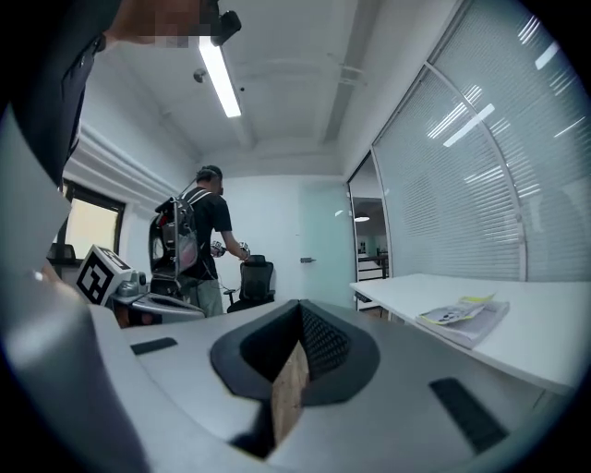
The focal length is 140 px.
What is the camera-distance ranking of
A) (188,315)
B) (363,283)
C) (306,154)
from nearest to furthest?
(188,315), (363,283), (306,154)

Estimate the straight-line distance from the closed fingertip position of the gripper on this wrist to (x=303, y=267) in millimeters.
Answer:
1911

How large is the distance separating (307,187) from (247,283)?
65.44 inches

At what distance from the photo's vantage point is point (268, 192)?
210.9 centimetres

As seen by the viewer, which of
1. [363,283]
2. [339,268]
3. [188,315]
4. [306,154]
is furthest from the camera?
[306,154]

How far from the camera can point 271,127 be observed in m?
2.06

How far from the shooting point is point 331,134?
7.489ft

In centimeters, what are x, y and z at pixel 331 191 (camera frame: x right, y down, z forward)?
(51.3, -65.1, 213.3)

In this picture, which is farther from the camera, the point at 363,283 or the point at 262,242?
the point at 262,242

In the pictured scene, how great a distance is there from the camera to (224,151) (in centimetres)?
226.0

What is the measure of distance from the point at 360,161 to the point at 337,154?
0.83 meters

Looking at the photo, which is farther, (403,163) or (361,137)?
(361,137)

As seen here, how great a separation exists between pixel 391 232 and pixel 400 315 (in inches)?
38.92

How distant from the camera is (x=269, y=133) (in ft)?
7.17

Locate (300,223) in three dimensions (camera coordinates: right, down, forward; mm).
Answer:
(29, -143, 2048)

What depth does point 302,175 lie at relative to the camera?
7.169 ft

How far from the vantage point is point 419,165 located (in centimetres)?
76.8

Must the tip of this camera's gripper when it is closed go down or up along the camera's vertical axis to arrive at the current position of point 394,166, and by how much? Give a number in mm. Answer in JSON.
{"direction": "up", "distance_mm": 649}

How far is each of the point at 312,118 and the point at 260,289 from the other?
2.79 meters

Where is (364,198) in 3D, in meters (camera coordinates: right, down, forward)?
(1.128, -0.595, 2.234)

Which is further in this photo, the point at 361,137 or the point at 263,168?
the point at 263,168

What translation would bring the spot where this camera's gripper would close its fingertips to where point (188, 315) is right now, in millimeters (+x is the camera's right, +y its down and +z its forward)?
(-140, 58, 35)

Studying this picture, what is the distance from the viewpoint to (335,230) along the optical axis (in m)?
2.05

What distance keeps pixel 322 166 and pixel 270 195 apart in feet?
3.34

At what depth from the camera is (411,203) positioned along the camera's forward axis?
0.90 m

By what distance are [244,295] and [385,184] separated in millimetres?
2175

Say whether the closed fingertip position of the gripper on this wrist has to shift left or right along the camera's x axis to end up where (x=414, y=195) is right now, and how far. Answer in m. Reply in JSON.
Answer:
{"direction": "right", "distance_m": 0.888}
